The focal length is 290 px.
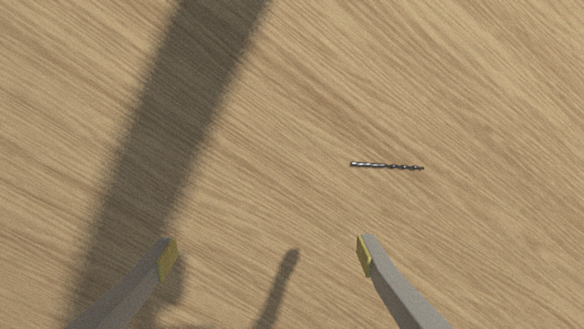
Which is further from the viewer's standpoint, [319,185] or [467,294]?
[467,294]

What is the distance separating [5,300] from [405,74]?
1.290 feet

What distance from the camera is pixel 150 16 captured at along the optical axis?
0.20m

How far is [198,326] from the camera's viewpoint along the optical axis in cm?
27.3

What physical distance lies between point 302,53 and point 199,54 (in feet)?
0.24

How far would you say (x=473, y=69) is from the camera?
8.37 inches

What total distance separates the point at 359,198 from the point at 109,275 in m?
0.23

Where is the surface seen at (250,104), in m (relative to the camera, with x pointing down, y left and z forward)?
(-0.045, 0.031, 0.215)

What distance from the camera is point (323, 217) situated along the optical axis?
24.4 centimetres

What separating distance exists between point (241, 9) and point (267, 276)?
216mm

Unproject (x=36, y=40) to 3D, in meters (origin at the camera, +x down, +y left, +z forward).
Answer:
(-0.086, 0.176, 0.199)

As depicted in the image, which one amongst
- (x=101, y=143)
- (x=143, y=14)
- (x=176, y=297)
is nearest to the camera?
(x=143, y=14)

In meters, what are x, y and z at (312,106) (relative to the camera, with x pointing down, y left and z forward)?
(-0.044, -0.015, 0.217)

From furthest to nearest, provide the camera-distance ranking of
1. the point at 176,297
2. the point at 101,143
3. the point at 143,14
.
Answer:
the point at 176,297 > the point at 101,143 > the point at 143,14

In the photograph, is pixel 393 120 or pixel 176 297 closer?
pixel 393 120

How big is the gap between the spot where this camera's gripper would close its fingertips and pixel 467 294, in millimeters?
230

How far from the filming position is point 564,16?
0.669 ft

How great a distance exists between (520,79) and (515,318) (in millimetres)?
228

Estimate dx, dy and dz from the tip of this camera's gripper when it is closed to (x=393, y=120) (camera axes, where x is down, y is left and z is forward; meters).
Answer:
(-0.077, -0.091, 0.070)

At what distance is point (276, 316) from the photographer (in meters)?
0.27

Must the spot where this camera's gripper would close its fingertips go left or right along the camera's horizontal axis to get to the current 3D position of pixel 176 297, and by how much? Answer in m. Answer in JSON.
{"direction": "left", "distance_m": 0.093}

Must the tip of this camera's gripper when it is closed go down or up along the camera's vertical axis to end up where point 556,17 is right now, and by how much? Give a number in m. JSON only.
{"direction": "up", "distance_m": 0.146}

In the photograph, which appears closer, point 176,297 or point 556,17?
point 556,17

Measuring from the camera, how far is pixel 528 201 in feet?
0.80

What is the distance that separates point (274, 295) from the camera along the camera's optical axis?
0.27 meters

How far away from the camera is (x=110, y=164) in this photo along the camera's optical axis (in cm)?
22.5

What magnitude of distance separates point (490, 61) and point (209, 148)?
22.0cm
